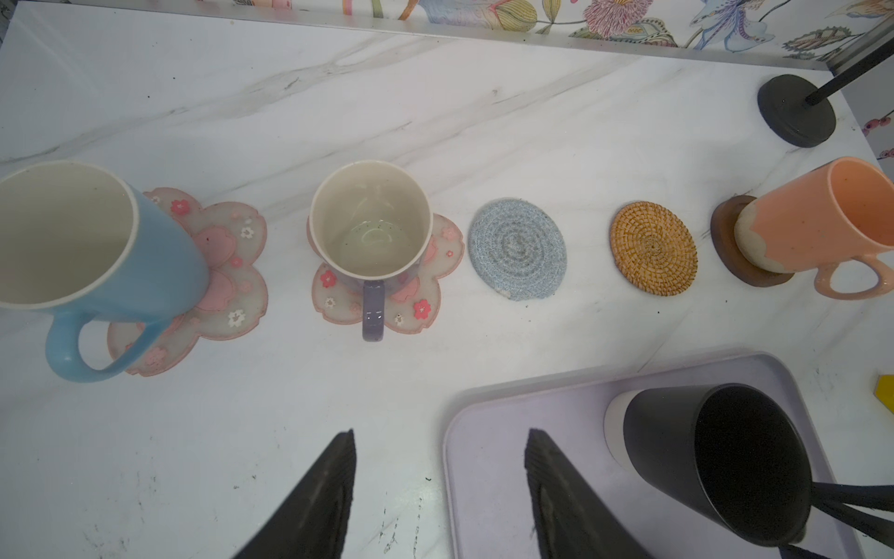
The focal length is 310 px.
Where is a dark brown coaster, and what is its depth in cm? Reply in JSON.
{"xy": [755, 276], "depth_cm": 36.3}
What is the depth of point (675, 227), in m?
0.372
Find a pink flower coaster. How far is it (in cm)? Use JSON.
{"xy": [231, 237], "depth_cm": 28.9}
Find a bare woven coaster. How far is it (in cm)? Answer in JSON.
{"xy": [653, 247], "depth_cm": 35.9}
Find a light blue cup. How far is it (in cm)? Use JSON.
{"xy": [94, 222], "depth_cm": 21.5}
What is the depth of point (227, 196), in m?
0.300
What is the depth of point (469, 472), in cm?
26.5
